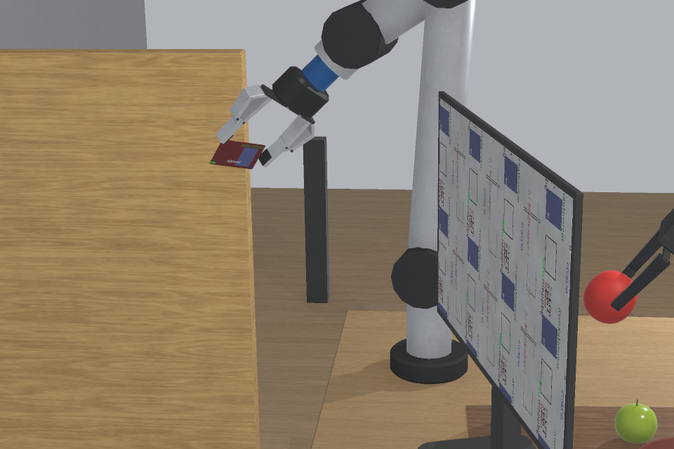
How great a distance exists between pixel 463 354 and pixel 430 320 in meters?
0.089

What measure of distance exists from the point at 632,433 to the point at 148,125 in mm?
1198

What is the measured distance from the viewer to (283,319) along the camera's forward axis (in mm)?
4859

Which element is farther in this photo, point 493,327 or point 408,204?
point 408,204

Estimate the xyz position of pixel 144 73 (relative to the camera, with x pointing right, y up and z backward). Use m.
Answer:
(-0.382, 0.300, -2.593)

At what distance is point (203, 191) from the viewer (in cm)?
265.4

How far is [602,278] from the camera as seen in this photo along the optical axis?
6.639 feet

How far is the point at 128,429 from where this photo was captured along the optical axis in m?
2.834

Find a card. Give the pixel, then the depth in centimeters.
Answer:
[237,154], 219.4 centimeters

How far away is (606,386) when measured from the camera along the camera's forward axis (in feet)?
6.946

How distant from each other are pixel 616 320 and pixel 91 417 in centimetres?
128.7

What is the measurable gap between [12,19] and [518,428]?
4.608m

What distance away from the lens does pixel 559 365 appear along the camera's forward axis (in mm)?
1505

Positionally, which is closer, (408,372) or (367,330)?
(408,372)

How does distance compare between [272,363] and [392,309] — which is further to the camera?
[392,309]

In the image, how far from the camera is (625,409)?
1.910 metres

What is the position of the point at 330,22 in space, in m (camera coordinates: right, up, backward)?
(-0.011, 0.320, -2.068)

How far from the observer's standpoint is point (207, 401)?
2795 mm
